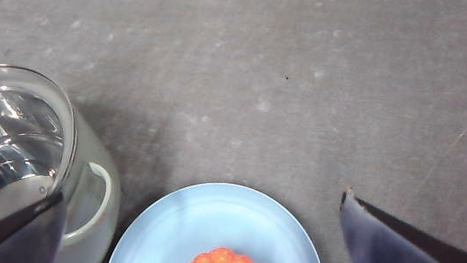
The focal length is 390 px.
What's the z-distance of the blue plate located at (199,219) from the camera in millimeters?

Roughly 415 millimetres.

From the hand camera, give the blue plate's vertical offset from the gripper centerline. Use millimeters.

169 millimetres down in the wrist view.

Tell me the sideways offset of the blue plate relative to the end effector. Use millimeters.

Estimate: 5 millimetres to the left.

